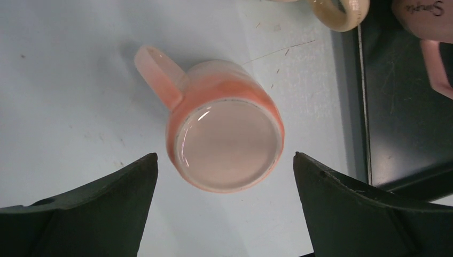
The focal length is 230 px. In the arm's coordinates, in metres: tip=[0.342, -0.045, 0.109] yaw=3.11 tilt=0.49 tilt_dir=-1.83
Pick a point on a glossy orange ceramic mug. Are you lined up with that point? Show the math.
Glossy orange ceramic mug: at (226, 142)
Going straight down, the gripper lands at: (224, 154)
Error right in the image ≈ 0.002 m
Error up in the image ≈ 0.010 m
Image right, in the arm's axes = (cos(yaw), sin(yaw)) = (cos(3.11), sin(3.11)) = (-1.000, 0.032)
Image up, in the arm's axes = (-sin(yaw), cos(yaw)) = (-0.032, -1.000)
Move = error right × image right + error up × image up = 0.002 × (-1.000, 0.032) + 0.010 × (-0.032, -1.000) = (-0.002, -0.010) m
Goal = tip + move = (0.342, -0.045) + (-0.002, -0.010) = (0.340, -0.055) m
Length of the move = √((-0.002)² + (-0.010)²) = 0.010 m
Lined up (within 0.02 m)? 0.010 < 0.02, so yes
